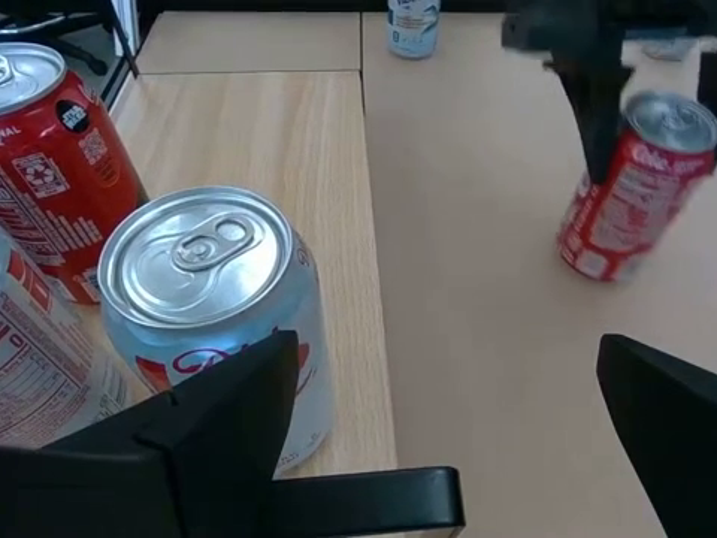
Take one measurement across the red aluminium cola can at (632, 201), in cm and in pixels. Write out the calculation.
Actual span ≈ 12.9 cm
Opposite edges: (591, 277), (690, 99)
Span in pixels = √((690 - 591)² + (277 - 99)²) = 204 px
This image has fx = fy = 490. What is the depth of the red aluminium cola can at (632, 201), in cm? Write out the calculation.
Depth = focal length × actual span / span in pixels = 490 × 12.9 / 204 = 31.0 cm
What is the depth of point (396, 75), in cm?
53.5
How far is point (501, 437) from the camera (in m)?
0.274
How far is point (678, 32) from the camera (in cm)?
23.8
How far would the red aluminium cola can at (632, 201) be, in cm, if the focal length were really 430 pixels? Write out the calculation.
Depth = focal length × actual span / span in pixels = 430 × 12.9 / 204 = 27.2 cm
